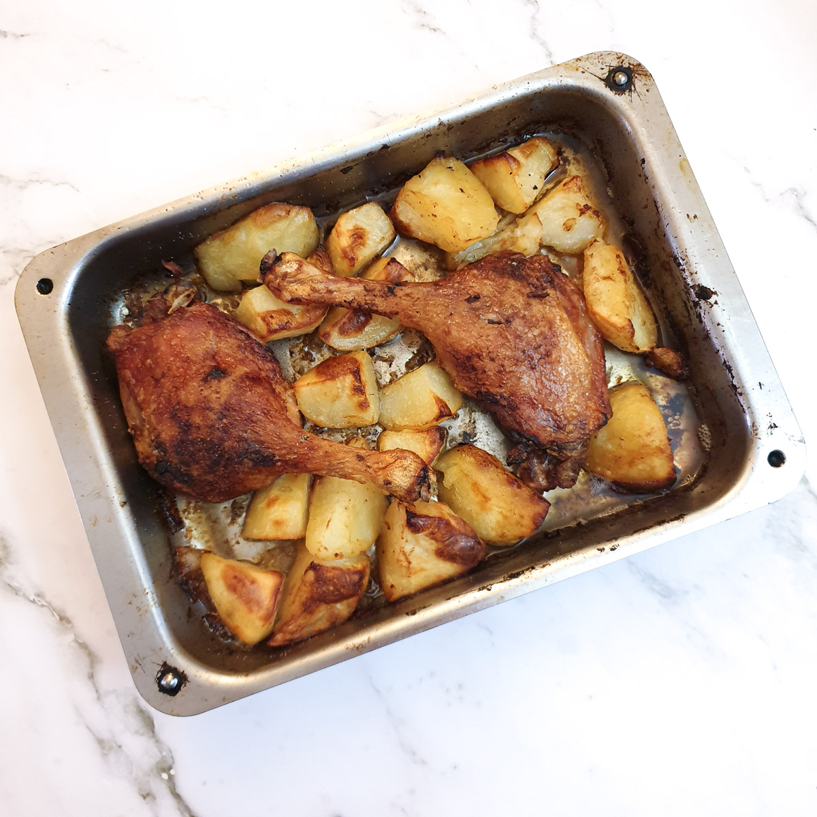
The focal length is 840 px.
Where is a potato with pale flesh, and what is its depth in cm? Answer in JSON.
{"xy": [256, 242], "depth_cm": 43.0}
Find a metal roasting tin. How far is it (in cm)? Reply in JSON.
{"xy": [336, 178], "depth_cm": 43.5}
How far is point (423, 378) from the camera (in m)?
0.432
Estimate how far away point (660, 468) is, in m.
0.429
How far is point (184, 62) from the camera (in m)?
0.476
